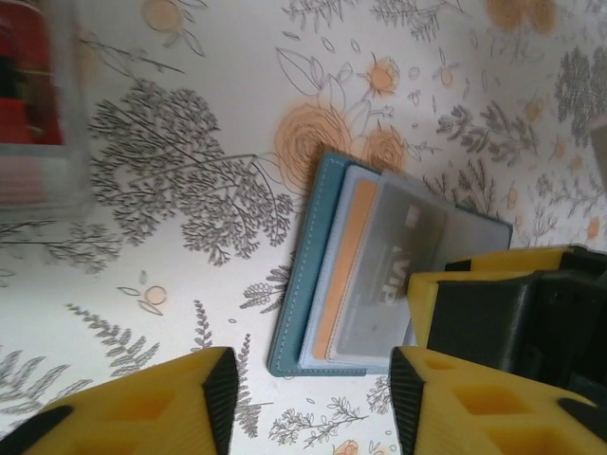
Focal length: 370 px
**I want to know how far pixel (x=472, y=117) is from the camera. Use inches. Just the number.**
8.8

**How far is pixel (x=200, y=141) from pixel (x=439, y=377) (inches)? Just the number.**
4.6

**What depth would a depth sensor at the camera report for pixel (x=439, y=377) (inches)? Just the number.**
2.8

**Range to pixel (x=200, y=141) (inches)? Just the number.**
5.6

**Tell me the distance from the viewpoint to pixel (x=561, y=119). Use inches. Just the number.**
10.8

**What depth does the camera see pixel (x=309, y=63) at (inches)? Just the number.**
6.4

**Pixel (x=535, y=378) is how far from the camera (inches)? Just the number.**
5.4

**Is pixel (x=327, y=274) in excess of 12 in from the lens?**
No

